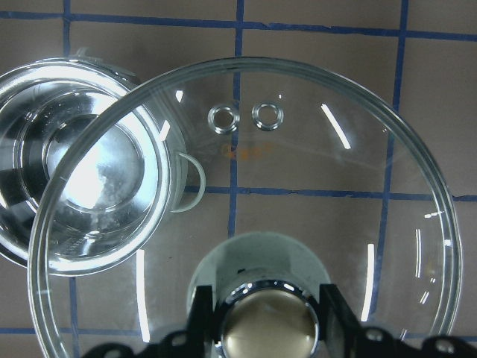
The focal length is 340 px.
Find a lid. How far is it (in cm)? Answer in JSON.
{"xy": [308, 160], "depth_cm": 52.0}
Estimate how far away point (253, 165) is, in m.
0.519
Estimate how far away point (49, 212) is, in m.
0.197
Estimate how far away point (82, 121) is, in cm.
46.5
